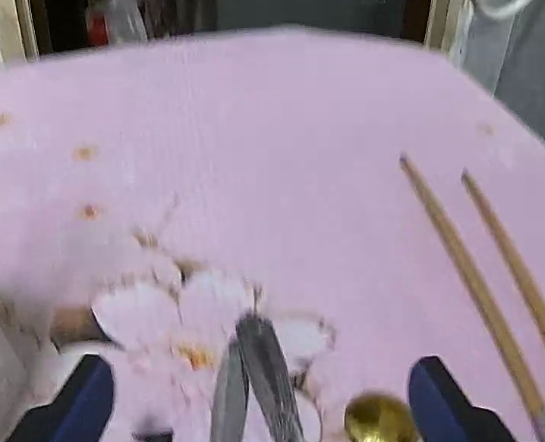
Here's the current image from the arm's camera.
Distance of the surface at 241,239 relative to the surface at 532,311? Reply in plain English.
The estimated distance from the surface at 241,239 to the surface at 532,311 is 140 mm.
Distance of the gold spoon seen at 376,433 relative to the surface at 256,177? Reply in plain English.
The estimated distance from the gold spoon seen at 376,433 to the surface at 256,177 is 146 mm.
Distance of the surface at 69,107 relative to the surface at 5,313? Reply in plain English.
The estimated distance from the surface at 69,107 to the surface at 5,313 is 161 mm.
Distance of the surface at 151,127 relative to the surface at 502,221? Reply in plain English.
The estimated distance from the surface at 151,127 to the surface at 502,221 is 209 mm.
